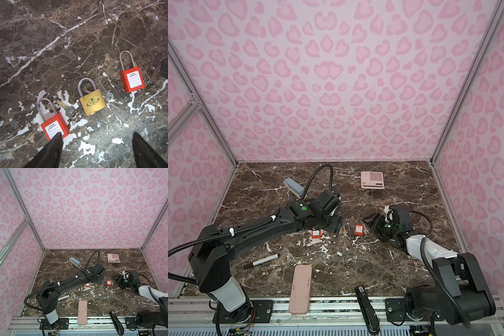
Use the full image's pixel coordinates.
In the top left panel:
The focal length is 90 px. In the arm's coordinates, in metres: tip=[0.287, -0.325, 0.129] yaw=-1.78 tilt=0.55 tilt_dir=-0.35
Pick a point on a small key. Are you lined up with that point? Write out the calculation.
Small key: at (106, 92)
Where the gripper would land: (91, 114)
Gap right in the image: about 0.035 m
Gap up in the image: about 0.043 m
Image right, in the arm's axes = (cos(yaw), sin(yaw)) = (cos(-1.78), sin(-1.78)) = (-0.208, -0.978)
Image up, in the arm's axes = (-sin(yaw), cos(yaw)) = (0.978, -0.208)
Move = gap right * image right + gap up * image up = 0.035 * (-0.208, -0.978) + 0.043 * (0.978, -0.208) = (0.035, -0.043) m
Target = tip + move = (0.287, -0.325) + (0.035, -0.043) = (0.322, -0.368) m
Length of the move = sqrt(0.035^2 + (-0.043)^2) = 0.055 m
Lined up (within 0.02 m)? 0.055 >= 0.02, so no
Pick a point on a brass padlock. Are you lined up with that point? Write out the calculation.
Brass padlock: at (92, 101)
Where the gripper would land: (91, 114)
Gap right in the image: about 0.004 m
Gap up in the image: about 0.023 m
Image right, in the arm's axes = (cos(yaw), sin(yaw)) = (cos(-1.78), sin(-1.78)) = (-0.208, -0.978)
Image up, in the arm's axes = (-sin(yaw), cos(yaw)) = (0.978, -0.208)
Move = gap right * image right + gap up * image up = 0.004 * (-0.208, -0.978) + 0.023 * (0.978, -0.208) = (0.022, -0.009) m
Target = tip + move = (0.287, -0.325) + (0.022, -0.009) = (0.309, -0.334) m
Length of the move = sqrt(0.022^2 + (-0.009)^2) = 0.024 m
Lined up (within 0.02 m)? 0.024 >= 0.02, so no
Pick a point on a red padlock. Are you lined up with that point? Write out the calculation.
Red padlock: at (55, 127)
Where the gripper would land: (91, 114)
Gap right in the image: about -0.071 m
Gap up in the image: about -0.023 m
Image right, in the arm's axes = (cos(yaw), sin(yaw)) = (cos(-1.78), sin(-1.78)) = (-0.208, -0.978)
Image up, in the arm's axes = (-sin(yaw), cos(yaw)) = (0.978, -0.208)
Move = gap right * image right + gap up * image up = -0.071 * (-0.208, -0.978) + (-0.023) * (0.978, -0.208) = (-0.008, 0.074) m
Target = tip + move = (0.287, -0.325) + (-0.008, 0.074) = (0.279, -0.251) m
Length of the move = sqrt((-0.008)^2 + 0.074^2) = 0.074 m
Lined up (within 0.02 m)? 0.074 >= 0.02, so no
